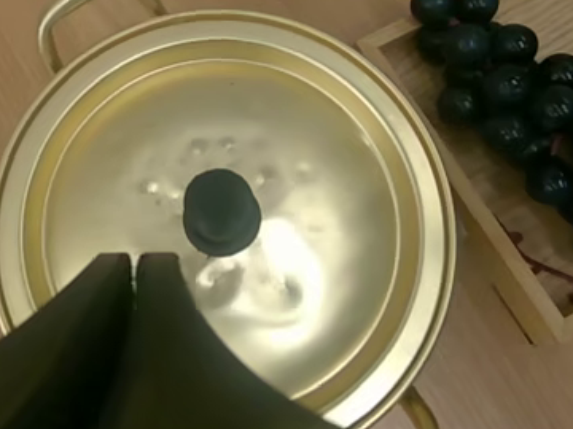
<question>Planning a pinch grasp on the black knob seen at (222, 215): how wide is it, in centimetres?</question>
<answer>2.6 centimetres, roughly.</answer>
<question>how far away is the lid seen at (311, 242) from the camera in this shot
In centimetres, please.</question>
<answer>It's roughly 22.4 centimetres from the lens.</answer>
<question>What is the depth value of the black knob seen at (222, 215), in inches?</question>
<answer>Roughly 7.9 inches.</answer>
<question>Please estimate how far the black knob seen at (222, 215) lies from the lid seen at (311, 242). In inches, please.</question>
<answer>Approximately 1.6 inches.</answer>
